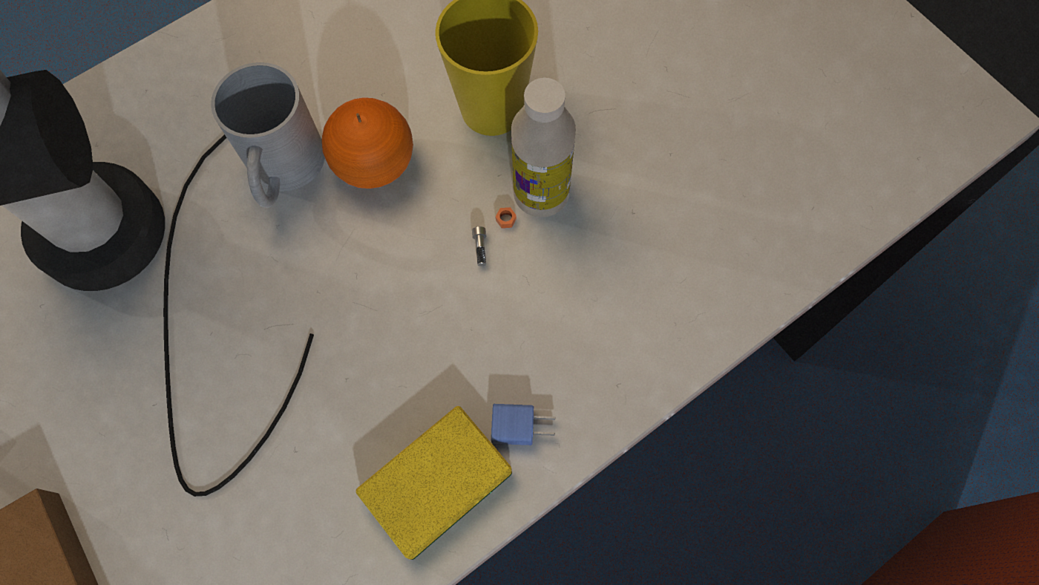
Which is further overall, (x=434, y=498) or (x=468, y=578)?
(x=468, y=578)

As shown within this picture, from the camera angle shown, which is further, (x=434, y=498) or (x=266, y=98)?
(x=266, y=98)

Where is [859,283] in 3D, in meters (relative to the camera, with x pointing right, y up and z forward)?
(0.485, 0.012, 1.185)

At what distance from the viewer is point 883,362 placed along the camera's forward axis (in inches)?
59.40

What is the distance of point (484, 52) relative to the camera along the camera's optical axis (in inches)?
29.49

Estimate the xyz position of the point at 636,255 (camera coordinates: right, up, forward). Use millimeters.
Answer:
(102, 33, 727)

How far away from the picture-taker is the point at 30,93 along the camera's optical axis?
557mm

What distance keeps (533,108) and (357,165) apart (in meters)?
0.18

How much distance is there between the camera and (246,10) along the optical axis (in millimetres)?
822

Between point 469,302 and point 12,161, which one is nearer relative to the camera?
point 12,161

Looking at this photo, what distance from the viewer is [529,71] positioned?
69.9 cm

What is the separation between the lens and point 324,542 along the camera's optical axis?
0.65 m

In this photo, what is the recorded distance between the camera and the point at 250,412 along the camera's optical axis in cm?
68.2

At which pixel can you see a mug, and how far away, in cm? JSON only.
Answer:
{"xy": [260, 110], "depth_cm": 74.4}

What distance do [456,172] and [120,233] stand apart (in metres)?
0.29

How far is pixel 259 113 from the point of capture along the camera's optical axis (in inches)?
29.37

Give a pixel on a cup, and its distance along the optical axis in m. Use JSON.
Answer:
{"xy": [487, 49], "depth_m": 0.746}

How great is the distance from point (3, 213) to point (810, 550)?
1.26m

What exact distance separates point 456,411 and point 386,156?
222 mm
